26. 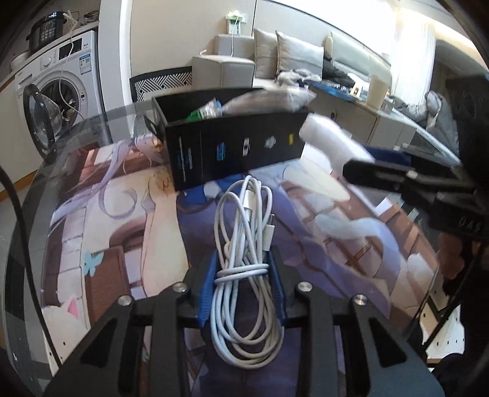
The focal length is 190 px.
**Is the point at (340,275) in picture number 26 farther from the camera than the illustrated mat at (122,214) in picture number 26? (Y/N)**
N

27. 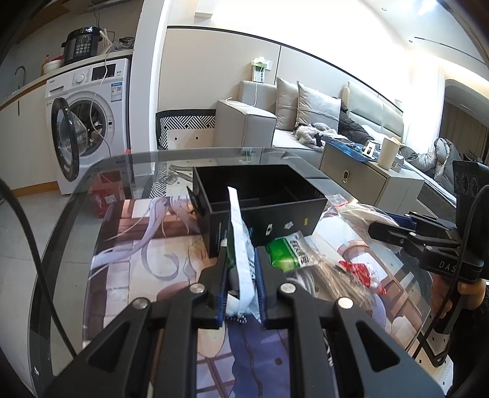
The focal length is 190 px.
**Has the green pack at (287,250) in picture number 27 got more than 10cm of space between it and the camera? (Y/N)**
Y

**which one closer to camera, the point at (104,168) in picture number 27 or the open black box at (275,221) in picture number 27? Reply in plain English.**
Between the open black box at (275,221) in picture number 27 and the point at (104,168) in picture number 27, the nearer to the camera turns out to be the open black box at (275,221) in picture number 27.

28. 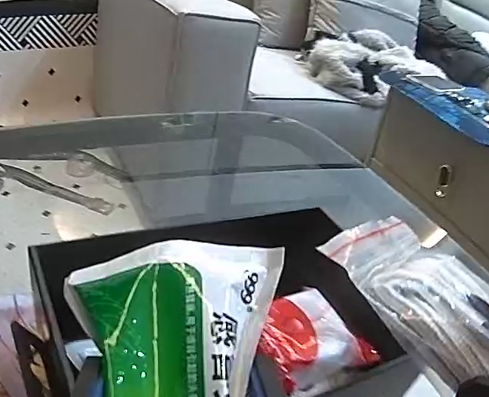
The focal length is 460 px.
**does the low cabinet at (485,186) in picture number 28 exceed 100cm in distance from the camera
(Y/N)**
N

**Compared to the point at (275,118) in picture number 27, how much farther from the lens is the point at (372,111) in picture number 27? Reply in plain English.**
From the viewpoint, the point at (372,111) in picture number 27 is farther than the point at (275,118) in picture number 27 by approximately 86.2cm.

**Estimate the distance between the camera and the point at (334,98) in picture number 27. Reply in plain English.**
The estimated depth of the point at (334,98) in picture number 27 from the camera is 134.1cm.

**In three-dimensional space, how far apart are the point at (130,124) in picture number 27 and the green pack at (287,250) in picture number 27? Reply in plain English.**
distance from the point at (130,124) in picture number 27 to the green pack at (287,250) in picture number 27 is roughly 111.8cm

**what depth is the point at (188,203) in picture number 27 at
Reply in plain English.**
The point at (188,203) in picture number 27 appears at a camera distance of 32.4cm.

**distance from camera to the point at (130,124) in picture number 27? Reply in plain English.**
Measured from the camera, the point at (130,124) in picture number 27 is 89.2cm away.

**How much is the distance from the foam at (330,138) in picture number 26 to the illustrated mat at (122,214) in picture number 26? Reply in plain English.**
The Euclidean distance from the foam at (330,138) in picture number 26 to the illustrated mat at (122,214) in picture number 26 measures 20.0cm.

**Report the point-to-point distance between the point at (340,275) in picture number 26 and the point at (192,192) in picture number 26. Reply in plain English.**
In the real scene, the point at (340,275) in picture number 26 and the point at (192,192) in picture number 26 are separated by 16.1cm, point to point.

